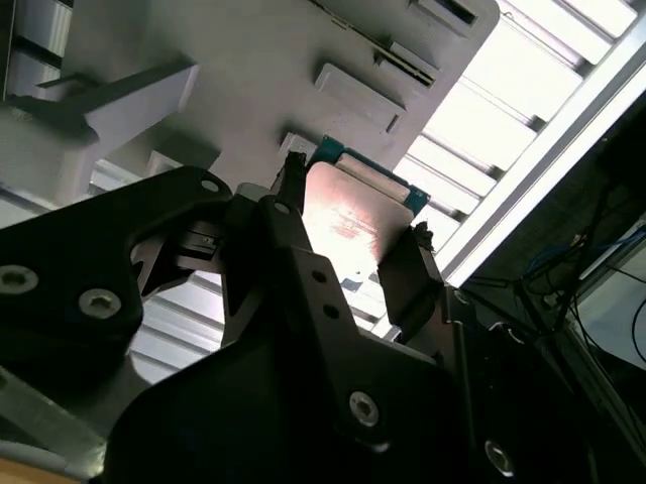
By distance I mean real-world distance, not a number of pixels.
The estimated distance from the spot at (501, 103) to the spot at (221, 20) is 0.18 metres.
The spot at (221, 20) lies at roughly 0.23 metres from the camera.
The z-distance from the camera to the spot at (432, 136) is 0.27 metres.
Measured from the camera, the spot at (139, 126) is 0.20 metres away.
Along the camera's viewing axis, the spot at (291, 331) is 0.08 metres out.
Seen from the camera, the spot at (501, 103) lies at a depth of 0.25 metres.
Measured from the camera, the spot at (432, 103) is 0.25 metres away.
distance from the spot at (187, 228) to the spot at (139, 126) is roughly 0.13 metres
